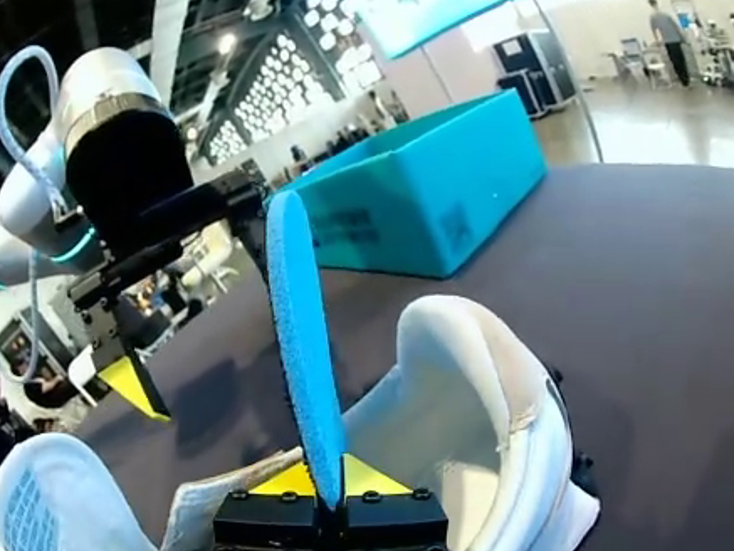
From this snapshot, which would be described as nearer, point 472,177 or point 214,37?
point 472,177

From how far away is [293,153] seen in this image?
6.259m

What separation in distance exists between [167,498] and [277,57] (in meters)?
6.990

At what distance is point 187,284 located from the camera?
2.604 metres

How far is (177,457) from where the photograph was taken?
303 millimetres

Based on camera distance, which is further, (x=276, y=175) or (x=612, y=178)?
(x=276, y=175)

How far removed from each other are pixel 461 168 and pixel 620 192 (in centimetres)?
21.3

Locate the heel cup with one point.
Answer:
(486, 402)

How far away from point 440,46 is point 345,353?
17.505ft

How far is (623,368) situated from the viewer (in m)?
0.174

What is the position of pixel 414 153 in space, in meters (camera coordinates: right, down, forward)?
(0.046, -0.118, 0.325)

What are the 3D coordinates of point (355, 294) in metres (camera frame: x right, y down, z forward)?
(-0.014, 0.024, 0.436)

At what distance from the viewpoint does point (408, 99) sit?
17.118ft

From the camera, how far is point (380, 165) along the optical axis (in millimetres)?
333

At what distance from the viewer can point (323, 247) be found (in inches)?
21.13

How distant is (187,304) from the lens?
3300 mm

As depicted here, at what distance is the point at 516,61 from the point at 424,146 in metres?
5.403

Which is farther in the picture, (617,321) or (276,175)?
(276,175)

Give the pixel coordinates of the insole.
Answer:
(301,336)
